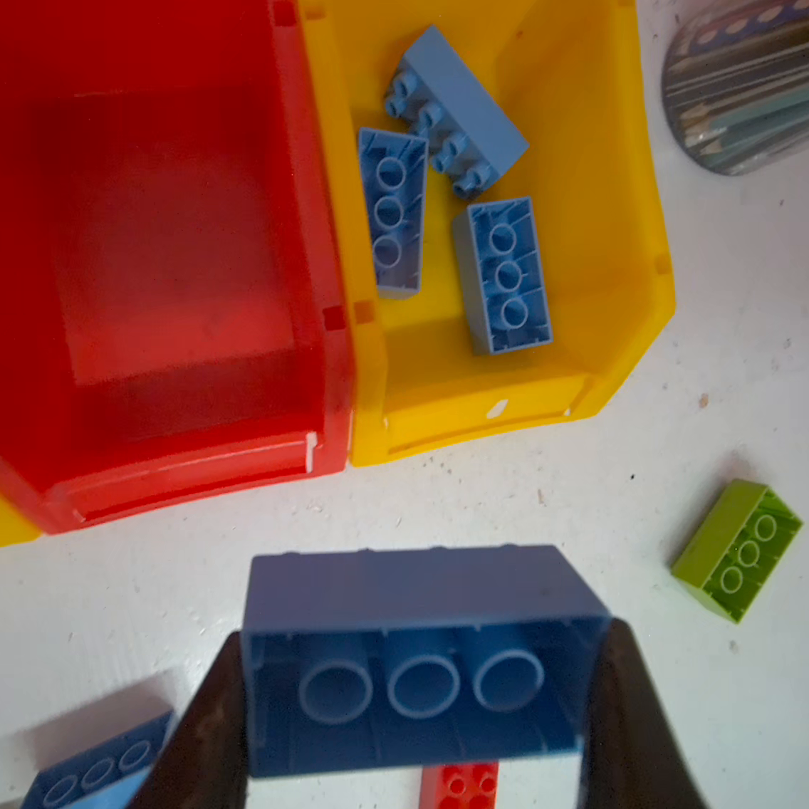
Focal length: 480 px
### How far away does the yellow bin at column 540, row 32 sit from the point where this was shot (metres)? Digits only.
0.203

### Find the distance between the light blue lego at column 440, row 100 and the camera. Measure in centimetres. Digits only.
20.2

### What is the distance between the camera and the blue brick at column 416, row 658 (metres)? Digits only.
0.080

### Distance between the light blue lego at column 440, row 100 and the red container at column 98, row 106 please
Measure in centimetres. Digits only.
14.8

